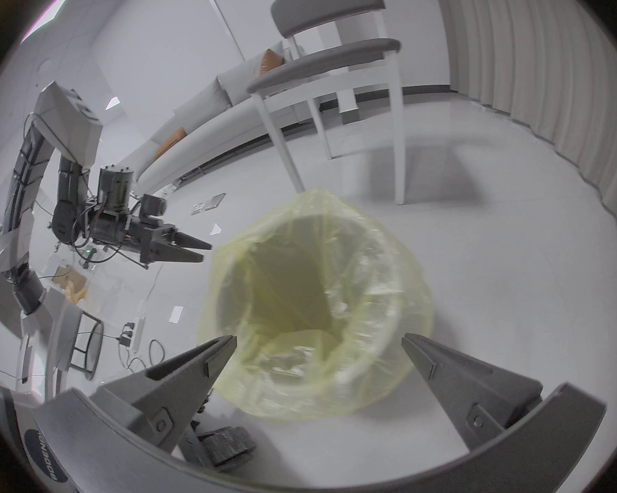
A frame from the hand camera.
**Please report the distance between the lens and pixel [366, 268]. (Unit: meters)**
Approximately 0.19 m.

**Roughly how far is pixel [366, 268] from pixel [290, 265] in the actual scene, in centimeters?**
Approximately 12 cm.

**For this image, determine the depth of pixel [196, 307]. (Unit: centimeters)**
Approximately 56 cm.

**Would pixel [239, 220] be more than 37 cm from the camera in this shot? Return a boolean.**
True

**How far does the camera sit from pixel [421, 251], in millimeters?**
Approximately 403 mm.

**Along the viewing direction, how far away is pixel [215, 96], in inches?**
Approximately 53 in.

